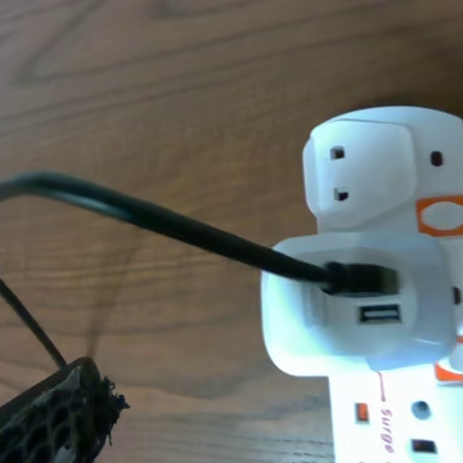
**Question:** What direction, left or right, puts the gripper in line with the small white plug adapter at (333, 335)? Reply in plain English.
**Answer:** I'd say right.

**Question:** how far ahead of the gripper tips is the small white plug adapter at (333, 335) along its axis
Reply in plain English.
**Answer:** Around 4.1 cm to go.

